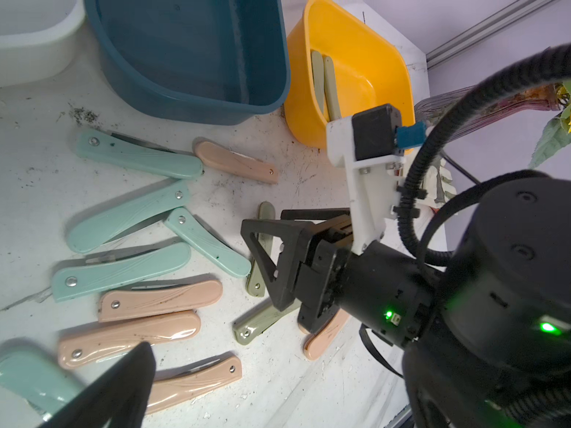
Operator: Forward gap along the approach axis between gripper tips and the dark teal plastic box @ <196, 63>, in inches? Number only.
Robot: 9.2
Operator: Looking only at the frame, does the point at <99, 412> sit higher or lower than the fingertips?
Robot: lower
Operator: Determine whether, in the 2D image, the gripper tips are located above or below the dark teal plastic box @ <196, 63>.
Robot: below
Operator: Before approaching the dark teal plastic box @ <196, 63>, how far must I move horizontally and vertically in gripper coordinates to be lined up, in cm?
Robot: 8.8 to the left and 10.6 up
